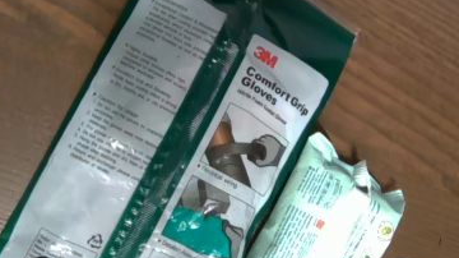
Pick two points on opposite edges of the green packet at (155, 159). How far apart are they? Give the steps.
Actual size ≈ 13.0 cm
Opposite edges: (69, 112), (262, 218)
Size in the image = √((262 - 69)² + (218 - 112)²) = 220 px
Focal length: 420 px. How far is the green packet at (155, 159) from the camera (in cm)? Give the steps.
Distance from the camera = focal length · actual size / size in the image = 420 · 13.0 / 220 = 24.8 cm
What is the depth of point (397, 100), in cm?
29.5
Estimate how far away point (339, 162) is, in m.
0.27
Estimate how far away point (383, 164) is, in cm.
29.3
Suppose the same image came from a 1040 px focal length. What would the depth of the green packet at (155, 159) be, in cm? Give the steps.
Distance from the camera = focal length · actual size / size in the image = 1040 · 13.0 / 220 = 61.5 cm
